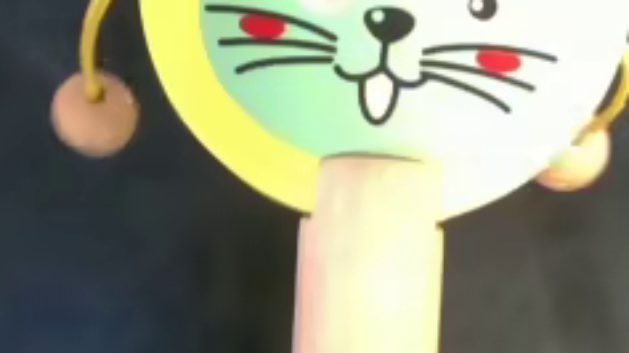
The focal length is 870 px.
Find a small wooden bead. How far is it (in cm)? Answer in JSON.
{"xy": [96, 123], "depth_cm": 23.0}
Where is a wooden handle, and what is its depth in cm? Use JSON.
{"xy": [367, 309], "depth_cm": 8.8}
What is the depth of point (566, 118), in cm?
8.9
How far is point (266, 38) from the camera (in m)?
0.087
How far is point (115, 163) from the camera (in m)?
0.240
